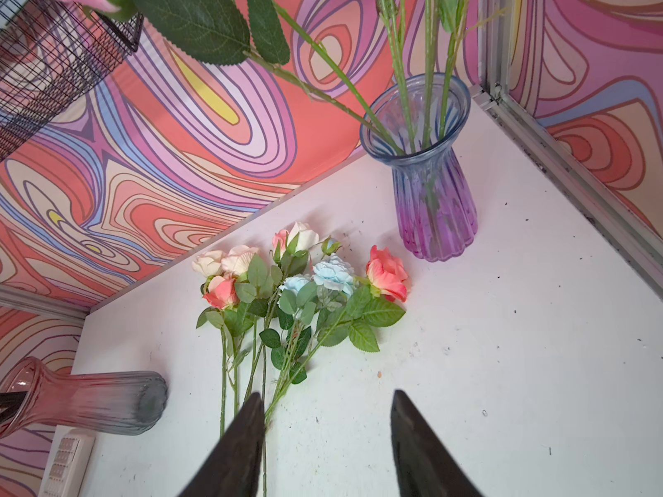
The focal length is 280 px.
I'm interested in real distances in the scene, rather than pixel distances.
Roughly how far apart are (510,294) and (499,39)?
0.402 meters

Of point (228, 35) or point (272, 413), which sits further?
point (272, 413)

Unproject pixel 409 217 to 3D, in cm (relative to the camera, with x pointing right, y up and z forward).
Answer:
(9.9, 3.7, 36.2)

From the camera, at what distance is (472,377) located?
34.4 centimetres

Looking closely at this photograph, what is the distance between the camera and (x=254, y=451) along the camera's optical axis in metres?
0.079

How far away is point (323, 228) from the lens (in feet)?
1.785

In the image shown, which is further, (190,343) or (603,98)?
(190,343)

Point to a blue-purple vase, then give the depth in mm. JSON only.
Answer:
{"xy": [431, 189], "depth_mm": 310}

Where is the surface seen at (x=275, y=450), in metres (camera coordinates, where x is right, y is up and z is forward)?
(-0.082, -0.277, 0.404)

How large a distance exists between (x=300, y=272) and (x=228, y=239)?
0.251 m

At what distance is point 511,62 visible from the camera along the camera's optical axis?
49.9 centimetres

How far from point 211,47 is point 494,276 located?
0.394 m

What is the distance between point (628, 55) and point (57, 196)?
90.4cm

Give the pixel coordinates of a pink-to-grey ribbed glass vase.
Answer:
[81, 401]

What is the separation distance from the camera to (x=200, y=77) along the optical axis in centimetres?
44.6

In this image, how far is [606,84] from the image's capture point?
1.124ft

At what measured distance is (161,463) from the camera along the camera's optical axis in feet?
1.551

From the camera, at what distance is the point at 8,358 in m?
0.653

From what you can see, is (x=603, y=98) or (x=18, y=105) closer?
(x=603, y=98)
